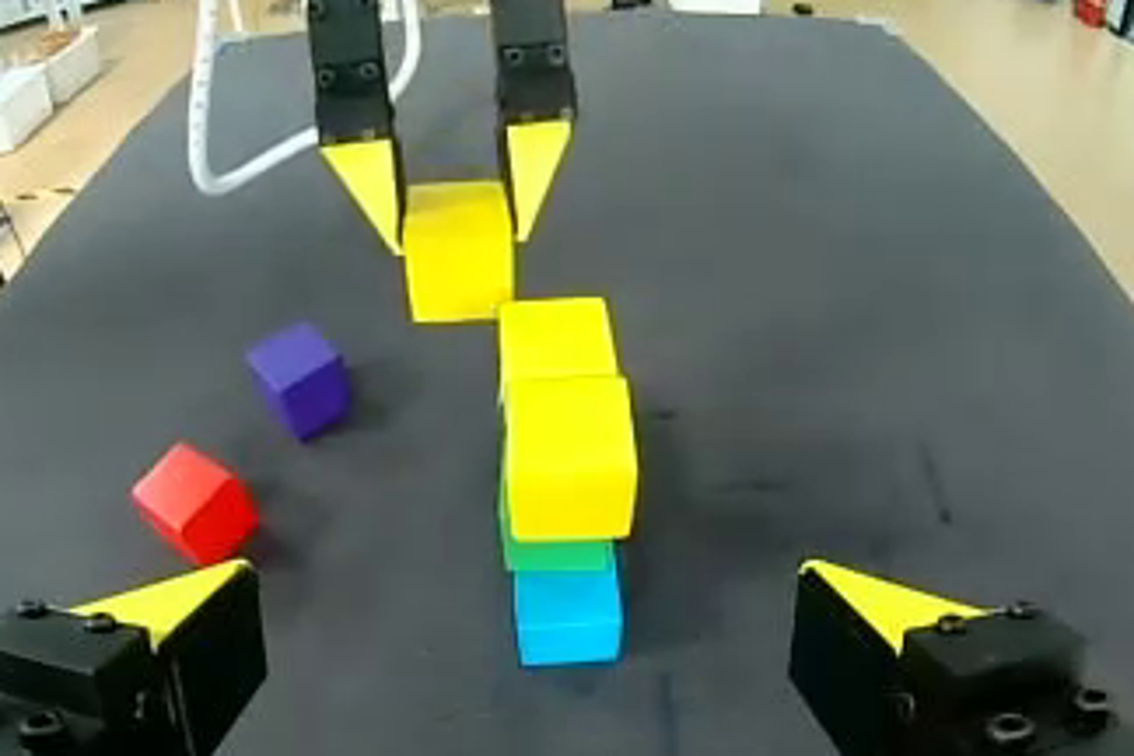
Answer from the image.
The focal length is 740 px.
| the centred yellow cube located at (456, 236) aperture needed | 1.2 inches |
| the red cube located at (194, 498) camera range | 9.0 inches |
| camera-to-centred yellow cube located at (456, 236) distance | 8.4 inches |
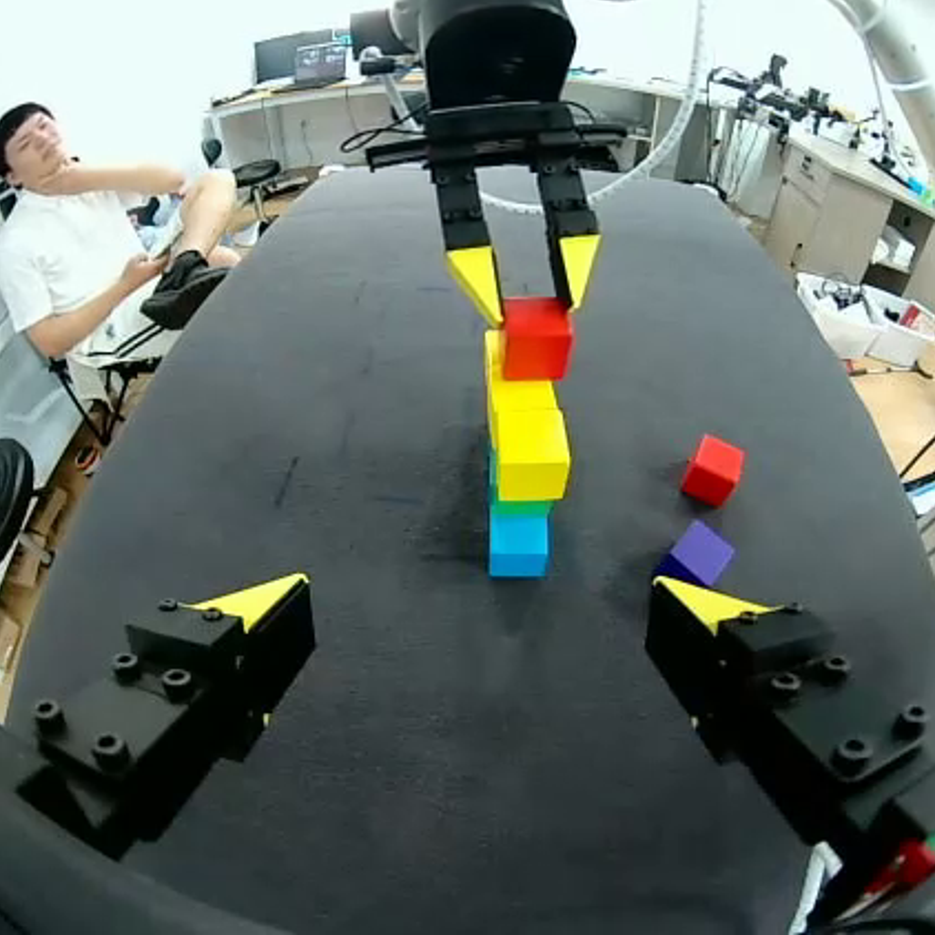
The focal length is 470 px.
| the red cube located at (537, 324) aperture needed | 1.2 inches |
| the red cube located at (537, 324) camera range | 8.2 inches |
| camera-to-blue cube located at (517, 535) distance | 9.2 inches |
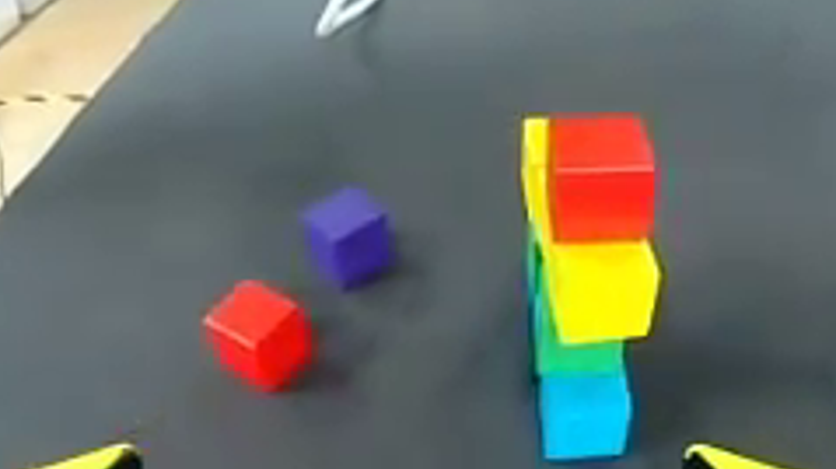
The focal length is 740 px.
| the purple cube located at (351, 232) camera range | 13.2 inches |
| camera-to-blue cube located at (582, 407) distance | 10.0 inches |
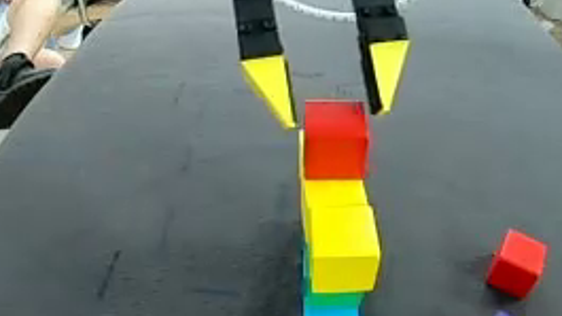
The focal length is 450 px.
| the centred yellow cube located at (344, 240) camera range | 7.9 inches |
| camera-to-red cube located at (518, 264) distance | 10.3 inches |
